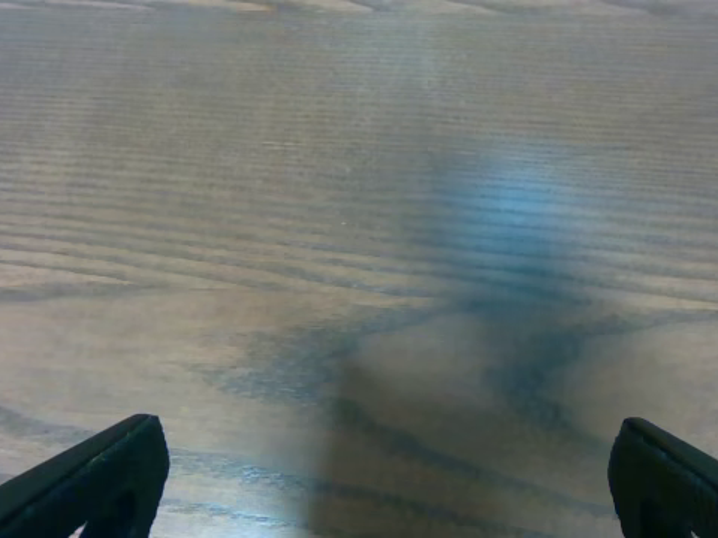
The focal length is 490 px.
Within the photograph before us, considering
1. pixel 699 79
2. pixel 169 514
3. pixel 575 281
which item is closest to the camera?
pixel 169 514

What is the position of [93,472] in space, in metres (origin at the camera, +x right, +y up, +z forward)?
(-0.040, -0.031, 0.075)

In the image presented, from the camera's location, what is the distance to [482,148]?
238 mm

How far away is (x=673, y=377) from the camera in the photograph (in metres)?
0.184

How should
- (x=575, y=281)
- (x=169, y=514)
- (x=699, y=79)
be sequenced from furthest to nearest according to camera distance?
(x=699, y=79) → (x=575, y=281) → (x=169, y=514)

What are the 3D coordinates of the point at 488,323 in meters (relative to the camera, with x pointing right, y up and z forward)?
(0.054, -0.023, 0.200)

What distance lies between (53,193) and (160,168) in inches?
2.14

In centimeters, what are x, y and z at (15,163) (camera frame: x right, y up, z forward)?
(-17.8, 5.5, 26.0)

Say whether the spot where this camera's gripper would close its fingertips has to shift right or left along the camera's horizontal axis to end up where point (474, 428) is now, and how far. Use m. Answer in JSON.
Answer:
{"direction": "right", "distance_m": 0.041}

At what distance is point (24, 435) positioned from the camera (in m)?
0.199

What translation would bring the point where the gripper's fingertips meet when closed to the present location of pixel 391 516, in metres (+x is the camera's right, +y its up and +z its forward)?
(0.008, -0.056, 0.079)

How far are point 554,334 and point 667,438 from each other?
12.1cm

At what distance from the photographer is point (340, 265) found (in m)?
0.218

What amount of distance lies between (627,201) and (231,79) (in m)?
0.215

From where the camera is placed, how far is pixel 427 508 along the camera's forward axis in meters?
0.174

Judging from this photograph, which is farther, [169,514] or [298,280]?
[298,280]

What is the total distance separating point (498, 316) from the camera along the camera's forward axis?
7.92 inches

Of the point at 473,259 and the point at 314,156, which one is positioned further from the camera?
the point at 314,156

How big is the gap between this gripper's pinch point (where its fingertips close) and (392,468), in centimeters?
9.5

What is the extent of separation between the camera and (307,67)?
10.65 inches

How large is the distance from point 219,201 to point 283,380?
9.5 cm

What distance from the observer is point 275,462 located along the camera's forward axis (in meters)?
0.186

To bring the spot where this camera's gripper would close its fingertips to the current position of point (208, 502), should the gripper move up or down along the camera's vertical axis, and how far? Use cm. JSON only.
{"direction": "down", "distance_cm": 5.3}

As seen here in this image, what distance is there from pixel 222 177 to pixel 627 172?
0.197 meters

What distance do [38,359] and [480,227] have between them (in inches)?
7.89

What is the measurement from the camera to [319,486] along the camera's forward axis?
181mm
